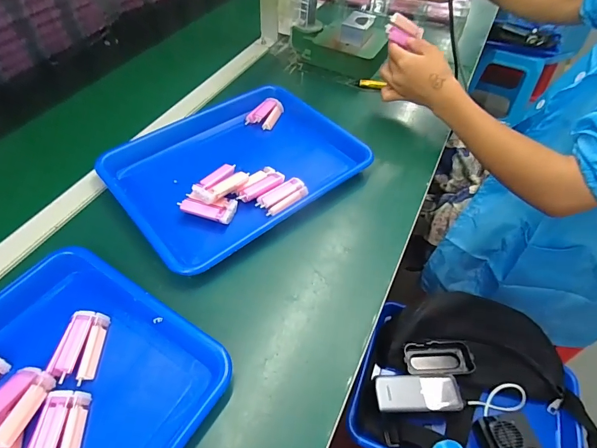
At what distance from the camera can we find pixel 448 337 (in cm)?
65.0

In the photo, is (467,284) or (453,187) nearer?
(467,284)

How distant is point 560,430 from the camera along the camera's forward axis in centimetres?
59.3

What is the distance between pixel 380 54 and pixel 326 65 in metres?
0.10

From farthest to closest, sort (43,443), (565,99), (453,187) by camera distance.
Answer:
(453,187) → (565,99) → (43,443)

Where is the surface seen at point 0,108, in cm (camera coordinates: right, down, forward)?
(-56.3, -21.9, 67.3)

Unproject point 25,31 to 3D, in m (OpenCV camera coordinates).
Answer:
(-0.511, -0.360, 0.668)

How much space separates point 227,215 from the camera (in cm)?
46.0

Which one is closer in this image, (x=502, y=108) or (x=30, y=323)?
(x=30, y=323)

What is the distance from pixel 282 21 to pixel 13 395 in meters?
0.77

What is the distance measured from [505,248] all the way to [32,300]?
0.78 metres

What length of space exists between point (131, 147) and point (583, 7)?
908 mm

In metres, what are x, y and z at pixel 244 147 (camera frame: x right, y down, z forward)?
(-0.089, -0.127, 0.606)

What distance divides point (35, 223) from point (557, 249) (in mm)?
820

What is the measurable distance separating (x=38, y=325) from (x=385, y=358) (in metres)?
0.50

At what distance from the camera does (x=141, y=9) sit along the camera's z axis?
89.9 centimetres

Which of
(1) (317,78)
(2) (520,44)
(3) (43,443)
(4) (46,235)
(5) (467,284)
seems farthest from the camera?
(2) (520,44)

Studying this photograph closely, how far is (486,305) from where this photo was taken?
0.66 meters

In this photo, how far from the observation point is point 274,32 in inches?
31.02

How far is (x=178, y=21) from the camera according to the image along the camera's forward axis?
100.5cm

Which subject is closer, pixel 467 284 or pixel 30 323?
pixel 30 323

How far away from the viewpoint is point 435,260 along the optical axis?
844mm

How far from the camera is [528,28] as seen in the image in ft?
5.64
